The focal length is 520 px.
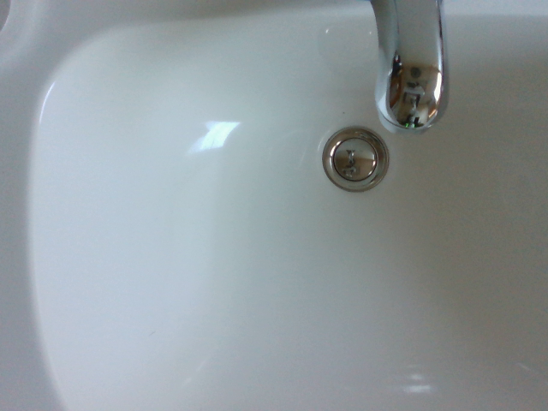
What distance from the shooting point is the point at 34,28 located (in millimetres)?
301

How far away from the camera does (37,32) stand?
30.0 cm

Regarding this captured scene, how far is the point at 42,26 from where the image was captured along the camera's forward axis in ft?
0.986

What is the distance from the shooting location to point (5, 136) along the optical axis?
0.983 feet

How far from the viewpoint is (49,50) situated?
0.301m
